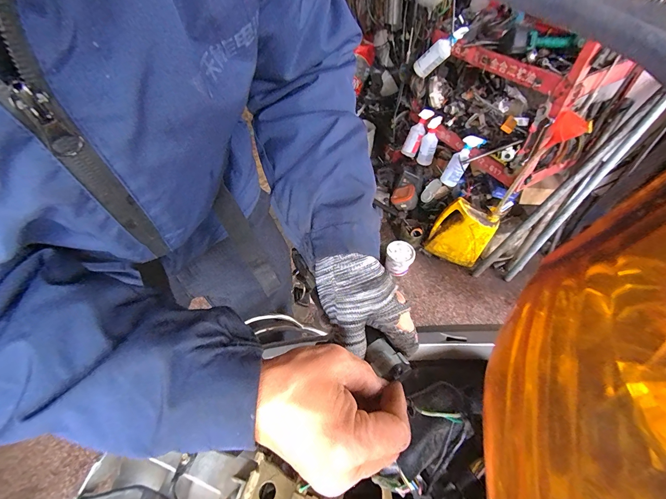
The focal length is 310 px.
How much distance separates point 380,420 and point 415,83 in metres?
1.472

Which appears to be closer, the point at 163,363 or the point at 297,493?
the point at 163,363

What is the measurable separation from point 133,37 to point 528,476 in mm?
200

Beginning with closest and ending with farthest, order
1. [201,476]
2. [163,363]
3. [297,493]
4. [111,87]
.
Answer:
1. [111,87]
2. [163,363]
3. [297,493]
4. [201,476]

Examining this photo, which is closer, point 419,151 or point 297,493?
point 297,493

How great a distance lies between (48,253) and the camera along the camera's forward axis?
0.739ft

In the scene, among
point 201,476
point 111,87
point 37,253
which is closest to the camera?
point 111,87

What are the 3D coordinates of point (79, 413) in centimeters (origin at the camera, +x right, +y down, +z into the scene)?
(-14.6, 9.4, 17.9)

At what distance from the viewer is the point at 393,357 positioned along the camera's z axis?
256 mm

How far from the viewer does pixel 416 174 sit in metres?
1.582

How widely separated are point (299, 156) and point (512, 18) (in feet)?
4.599

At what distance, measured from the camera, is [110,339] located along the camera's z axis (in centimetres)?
19.9

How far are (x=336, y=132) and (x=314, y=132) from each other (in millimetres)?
21

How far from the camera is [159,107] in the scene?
142 mm

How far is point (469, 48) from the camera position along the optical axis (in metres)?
1.094

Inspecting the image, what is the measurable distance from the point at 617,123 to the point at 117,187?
1.439 m

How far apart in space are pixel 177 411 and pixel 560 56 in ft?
4.513

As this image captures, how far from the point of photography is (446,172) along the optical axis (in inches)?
51.56

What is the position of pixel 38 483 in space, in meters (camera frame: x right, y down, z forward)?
(-0.852, 0.676, 0.906)

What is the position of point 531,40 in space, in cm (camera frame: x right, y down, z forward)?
(63.2, -66.5, 96.9)

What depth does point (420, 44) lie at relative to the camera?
126.3 cm

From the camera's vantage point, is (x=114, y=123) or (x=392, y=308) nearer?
(x=114, y=123)

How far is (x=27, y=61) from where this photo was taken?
0.104 metres
